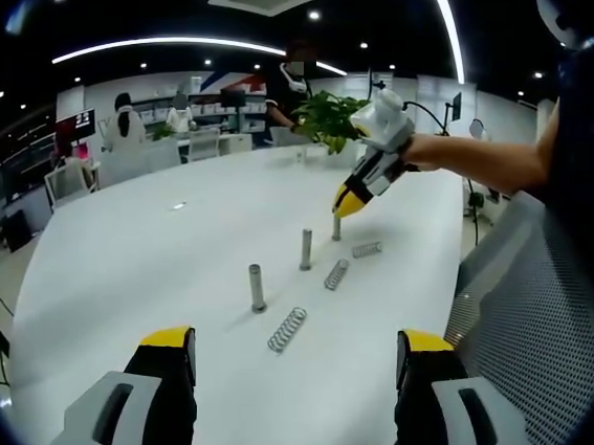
[request] Distance of the leafy plant at column 327, row 115 from the lens?
A: 17.1 inches
B: 8.9 inches
C: 4.7 inches
D: 32.6 inches
[reply] D
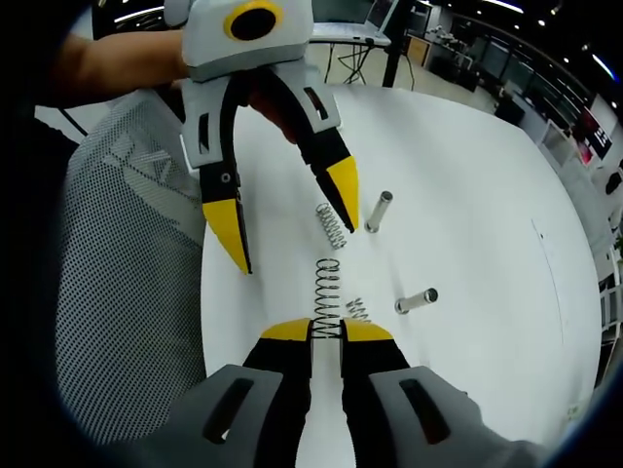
[request] Distance of the smooth white desk at column 467, row 194 from the lens?
A: 10.4 inches
B: 5.6 inches
[reply] A
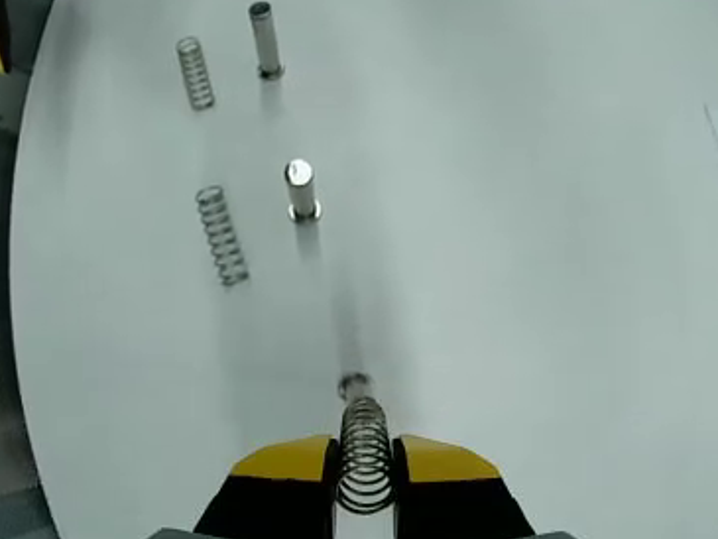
[request] Distance of the spring at column 364, row 457 from the lens?
A: 4.6 inches
B: 9.1 inches
[reply] A
